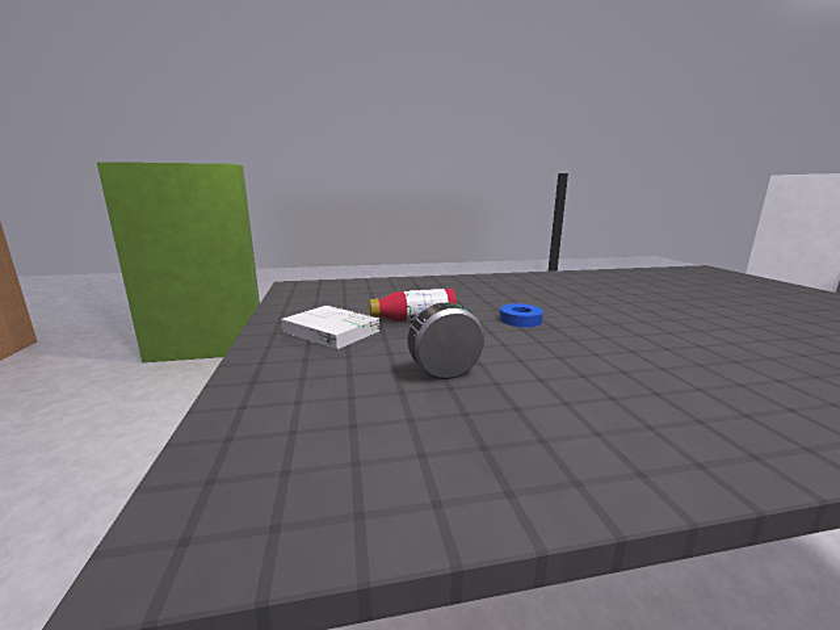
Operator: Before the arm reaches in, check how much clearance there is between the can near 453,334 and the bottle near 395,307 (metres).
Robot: 0.165
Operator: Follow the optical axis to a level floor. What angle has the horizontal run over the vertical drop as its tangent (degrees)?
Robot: 72
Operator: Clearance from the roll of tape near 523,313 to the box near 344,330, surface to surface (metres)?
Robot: 0.203
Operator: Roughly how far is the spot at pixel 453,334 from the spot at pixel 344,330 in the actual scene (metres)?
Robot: 0.181
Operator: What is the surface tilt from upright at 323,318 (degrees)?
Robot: 90
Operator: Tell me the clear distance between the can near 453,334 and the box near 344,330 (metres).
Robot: 0.122
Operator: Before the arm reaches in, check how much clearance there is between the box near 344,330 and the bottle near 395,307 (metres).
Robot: 0.014
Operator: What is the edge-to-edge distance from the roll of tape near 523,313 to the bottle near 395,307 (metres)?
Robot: 0.073
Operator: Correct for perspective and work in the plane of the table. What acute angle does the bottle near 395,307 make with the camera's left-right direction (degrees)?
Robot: 15
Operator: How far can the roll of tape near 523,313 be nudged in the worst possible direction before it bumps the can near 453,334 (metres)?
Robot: 0.171
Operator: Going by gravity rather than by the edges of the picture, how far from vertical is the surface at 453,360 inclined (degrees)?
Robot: 0
